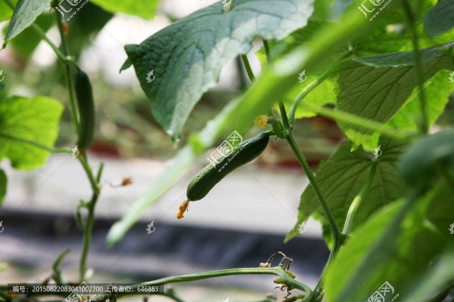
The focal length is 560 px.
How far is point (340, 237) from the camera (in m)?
0.515
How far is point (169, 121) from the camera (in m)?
0.467
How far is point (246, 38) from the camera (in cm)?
47.8
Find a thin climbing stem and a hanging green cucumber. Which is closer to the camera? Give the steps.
Thin climbing stem: at (89, 215), depth ≈ 74.5 cm
Hanging green cucumber: at (223, 168), depth ≈ 57.0 cm
Compare the depths: 57.0 < 74.5
Answer: hanging green cucumber
